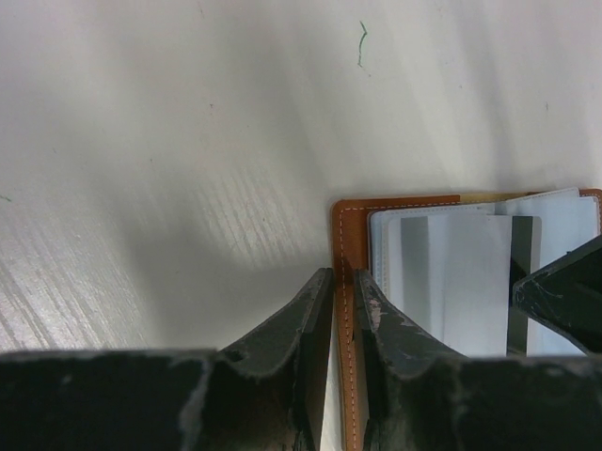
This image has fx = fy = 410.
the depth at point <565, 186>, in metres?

Maybe 0.187 m.

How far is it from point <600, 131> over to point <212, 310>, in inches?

Around 8.2 in, point to point.

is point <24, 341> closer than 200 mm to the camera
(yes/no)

Yes.

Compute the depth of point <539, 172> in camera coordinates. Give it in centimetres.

The camera is 18.0 cm from point <539, 172>.

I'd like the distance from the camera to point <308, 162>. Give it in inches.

Roughly 5.6 in.

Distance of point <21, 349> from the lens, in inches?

Roughly 4.6 in.

